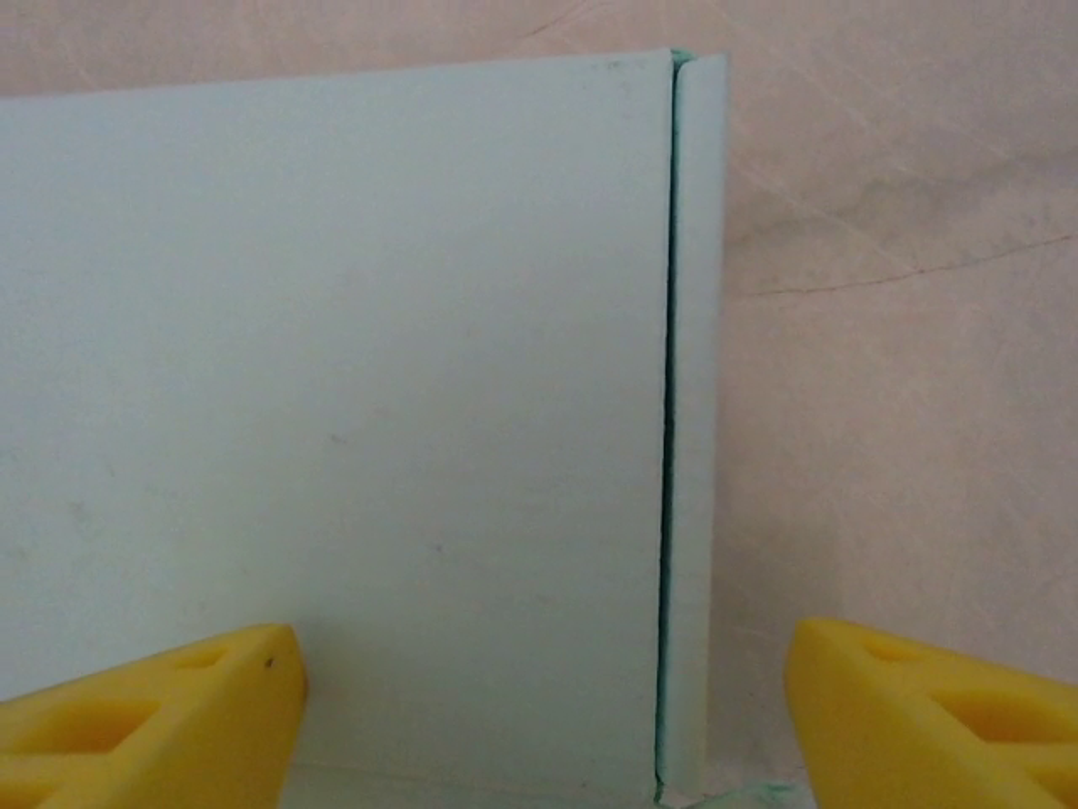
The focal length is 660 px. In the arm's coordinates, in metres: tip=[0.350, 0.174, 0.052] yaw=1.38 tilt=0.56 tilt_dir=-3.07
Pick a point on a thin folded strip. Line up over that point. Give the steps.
Thin folded strip: at (694, 422)
Spot straight below the gripper: (541, 656)
Gap right in the image ≈ 0.021 m
Gap up in the image ≈ 0.032 m
Image right, in the arm's axes = (cos(yaw), sin(yaw)) = (cos(1.38), sin(1.38)) = (0.190, 0.982)
Image up, in the arm's axes = (-sin(yaw), cos(yaw)) = (-0.982, 0.190)
Move = gap right × image right + gap up × image up = 0.021 × (0.190, 0.982) + 0.032 × (-0.982, 0.190) = (-0.027, 0.027) m
Target = tip + move = (0.350, 0.174) + (-0.027, 0.027) = (0.323, 0.201) m
Distance to move = √((-0.027)² + 0.027²) = 0.038 m
Lined up already (within 0.02 m)? 0.038 ≥ 0.02, so no
